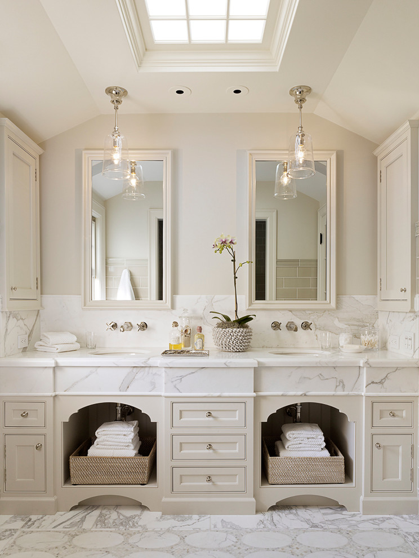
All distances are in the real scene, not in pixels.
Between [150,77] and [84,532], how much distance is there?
8.12 feet

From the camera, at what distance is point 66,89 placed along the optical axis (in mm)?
2471

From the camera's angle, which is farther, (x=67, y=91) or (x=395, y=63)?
(x=67, y=91)

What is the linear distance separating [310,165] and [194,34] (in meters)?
0.94

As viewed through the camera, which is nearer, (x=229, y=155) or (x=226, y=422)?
(x=226, y=422)

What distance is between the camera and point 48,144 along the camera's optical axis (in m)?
2.86

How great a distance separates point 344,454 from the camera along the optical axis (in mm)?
2557

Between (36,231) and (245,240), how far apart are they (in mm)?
1385

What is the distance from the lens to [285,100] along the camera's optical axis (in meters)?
2.69

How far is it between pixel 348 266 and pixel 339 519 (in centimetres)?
152

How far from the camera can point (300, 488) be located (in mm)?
2379

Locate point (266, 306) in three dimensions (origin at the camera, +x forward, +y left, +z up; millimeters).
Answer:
(2811, -377, -186)

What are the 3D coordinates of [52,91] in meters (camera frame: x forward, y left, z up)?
(2.43, 0.90, 1.08)

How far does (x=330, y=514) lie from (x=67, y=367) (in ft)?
5.49

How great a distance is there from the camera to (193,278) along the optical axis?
9.35 ft

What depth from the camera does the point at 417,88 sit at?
216 centimetres

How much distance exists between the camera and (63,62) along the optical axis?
7.38 feet

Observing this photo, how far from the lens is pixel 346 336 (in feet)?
8.74

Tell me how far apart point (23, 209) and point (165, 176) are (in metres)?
0.93

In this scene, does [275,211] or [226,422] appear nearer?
[226,422]

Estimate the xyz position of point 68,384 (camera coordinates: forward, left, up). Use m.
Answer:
(2.37, 0.79, -0.59)
